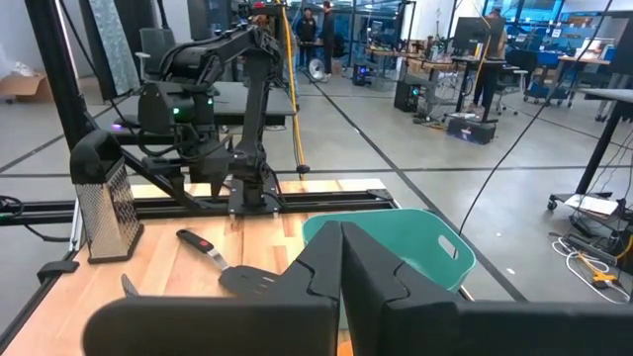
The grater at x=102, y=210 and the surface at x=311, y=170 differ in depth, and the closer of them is the grater at x=102, y=210.
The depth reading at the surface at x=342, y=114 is 5.0 m.
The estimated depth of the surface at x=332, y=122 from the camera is 4.6 m.
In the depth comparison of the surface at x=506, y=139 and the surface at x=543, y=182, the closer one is the surface at x=543, y=182.
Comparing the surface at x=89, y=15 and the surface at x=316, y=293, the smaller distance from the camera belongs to the surface at x=316, y=293.
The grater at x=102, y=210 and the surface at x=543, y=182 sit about 3.7 m from each other.
